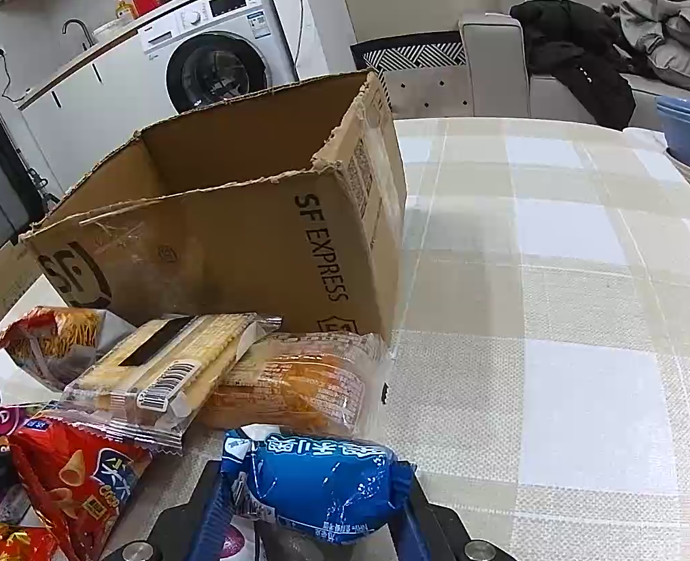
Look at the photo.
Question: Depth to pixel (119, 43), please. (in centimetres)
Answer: 173.7 centimetres

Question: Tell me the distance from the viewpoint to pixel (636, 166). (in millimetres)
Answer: 374 millimetres

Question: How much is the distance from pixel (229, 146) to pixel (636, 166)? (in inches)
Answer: 16.7 inches

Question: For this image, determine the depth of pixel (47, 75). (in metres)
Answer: 2.064 metres

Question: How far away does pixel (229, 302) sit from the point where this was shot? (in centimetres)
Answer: 21.1 centimetres

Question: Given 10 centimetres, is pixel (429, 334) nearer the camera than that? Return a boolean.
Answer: False

